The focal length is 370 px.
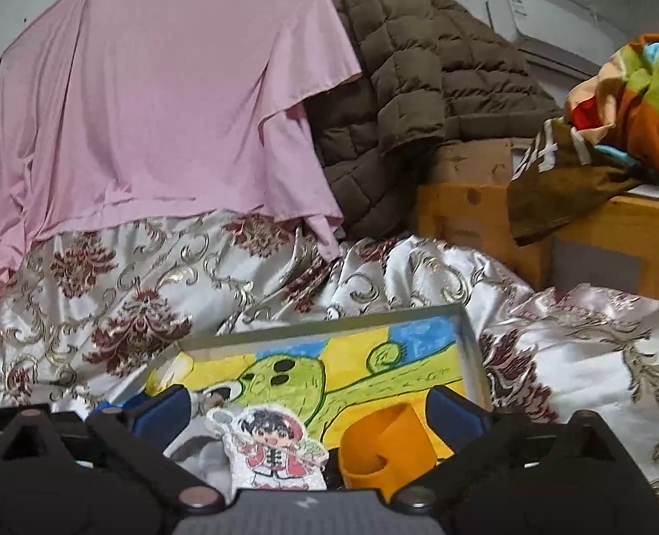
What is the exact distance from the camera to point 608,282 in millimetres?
308

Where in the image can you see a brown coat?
(410, 76)

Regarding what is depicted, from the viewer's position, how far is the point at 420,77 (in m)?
0.563

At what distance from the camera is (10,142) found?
2.600 ft

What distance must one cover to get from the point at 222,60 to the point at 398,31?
0.579 meters

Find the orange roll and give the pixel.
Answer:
[385,444]

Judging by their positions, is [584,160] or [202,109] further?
[202,109]

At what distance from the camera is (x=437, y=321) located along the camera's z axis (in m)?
0.360

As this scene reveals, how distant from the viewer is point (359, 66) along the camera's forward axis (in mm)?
675

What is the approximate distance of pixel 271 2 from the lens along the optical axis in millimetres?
938

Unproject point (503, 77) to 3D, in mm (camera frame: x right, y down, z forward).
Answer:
(383, -421, 674)

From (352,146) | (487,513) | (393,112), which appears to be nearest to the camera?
(487,513)

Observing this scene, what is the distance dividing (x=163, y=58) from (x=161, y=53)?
0.021 m

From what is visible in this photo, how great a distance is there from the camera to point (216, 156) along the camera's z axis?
3.156 feet

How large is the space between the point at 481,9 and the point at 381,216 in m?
1.259

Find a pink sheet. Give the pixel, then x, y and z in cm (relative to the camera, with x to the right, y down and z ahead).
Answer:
(164, 101), at (-45.7, -48.1, 90.6)

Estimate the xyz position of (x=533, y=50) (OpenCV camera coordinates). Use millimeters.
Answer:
(858, -922, 1187)

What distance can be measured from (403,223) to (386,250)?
0.147m

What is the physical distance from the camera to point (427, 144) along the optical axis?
22.99 inches

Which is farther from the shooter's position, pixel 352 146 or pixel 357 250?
pixel 352 146
